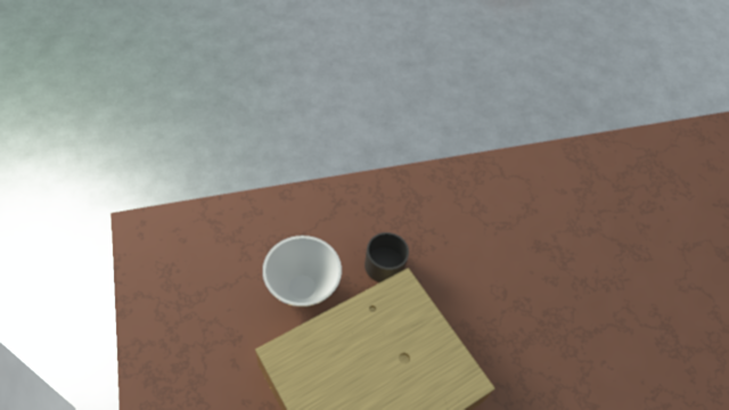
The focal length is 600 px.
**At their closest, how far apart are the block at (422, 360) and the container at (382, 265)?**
0.4 inches

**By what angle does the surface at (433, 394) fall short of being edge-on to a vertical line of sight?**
90°

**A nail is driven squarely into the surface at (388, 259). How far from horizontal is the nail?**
90°

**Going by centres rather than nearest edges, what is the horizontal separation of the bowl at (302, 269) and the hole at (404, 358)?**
5.9 inches

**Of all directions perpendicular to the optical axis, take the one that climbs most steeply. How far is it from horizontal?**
34°

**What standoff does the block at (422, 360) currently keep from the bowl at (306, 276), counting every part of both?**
0.6 inches

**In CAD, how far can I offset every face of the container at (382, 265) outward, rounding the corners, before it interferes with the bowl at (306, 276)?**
1.4 inches

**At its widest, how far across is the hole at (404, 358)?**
0.5 inches

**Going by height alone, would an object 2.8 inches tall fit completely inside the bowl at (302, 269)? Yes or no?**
No

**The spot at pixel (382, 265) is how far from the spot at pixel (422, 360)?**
5.7 inches

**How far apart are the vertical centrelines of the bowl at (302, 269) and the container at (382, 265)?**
4.1 inches

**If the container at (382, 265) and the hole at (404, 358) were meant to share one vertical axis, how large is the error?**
5.3 inches

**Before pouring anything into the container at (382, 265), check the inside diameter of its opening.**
1.8 inches

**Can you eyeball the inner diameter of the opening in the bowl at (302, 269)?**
3.2 inches

